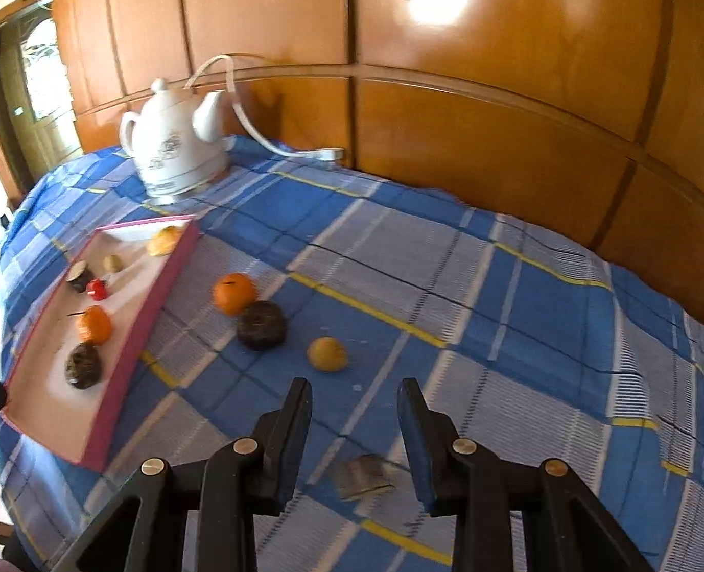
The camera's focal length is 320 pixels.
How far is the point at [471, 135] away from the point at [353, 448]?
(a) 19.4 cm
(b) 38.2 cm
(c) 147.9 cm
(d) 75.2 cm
b
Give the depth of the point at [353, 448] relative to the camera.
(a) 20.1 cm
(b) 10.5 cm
a
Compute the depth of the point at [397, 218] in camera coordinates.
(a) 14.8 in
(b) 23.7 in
a
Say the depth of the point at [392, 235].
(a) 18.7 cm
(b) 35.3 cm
b
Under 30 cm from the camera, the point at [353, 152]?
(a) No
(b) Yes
a
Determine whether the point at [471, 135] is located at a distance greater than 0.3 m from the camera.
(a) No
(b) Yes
b
